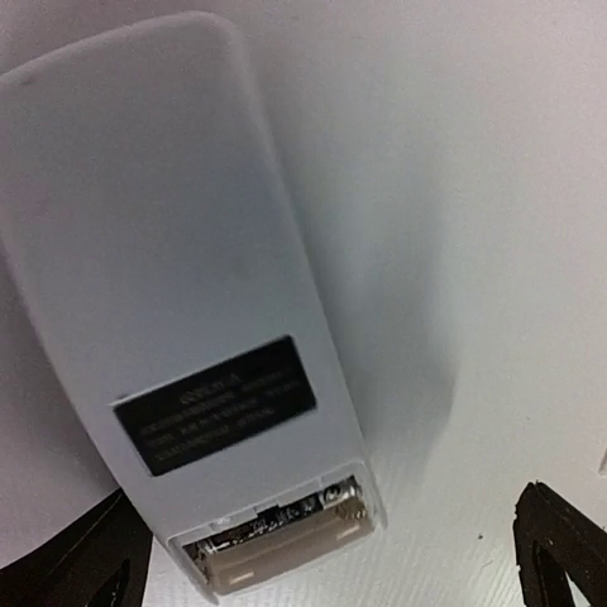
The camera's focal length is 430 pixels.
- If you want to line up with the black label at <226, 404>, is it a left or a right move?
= left
